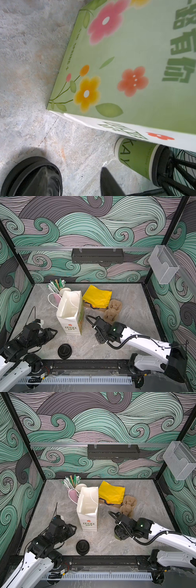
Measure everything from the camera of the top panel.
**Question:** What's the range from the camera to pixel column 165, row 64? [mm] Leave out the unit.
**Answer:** 117

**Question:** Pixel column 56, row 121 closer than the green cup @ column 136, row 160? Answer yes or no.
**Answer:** yes

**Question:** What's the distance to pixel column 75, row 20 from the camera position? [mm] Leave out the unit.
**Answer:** 266

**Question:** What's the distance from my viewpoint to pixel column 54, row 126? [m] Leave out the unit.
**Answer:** 0.237

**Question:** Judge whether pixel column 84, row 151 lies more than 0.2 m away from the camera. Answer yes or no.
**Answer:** yes

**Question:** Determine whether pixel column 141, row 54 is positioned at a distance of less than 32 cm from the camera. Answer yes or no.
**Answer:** yes

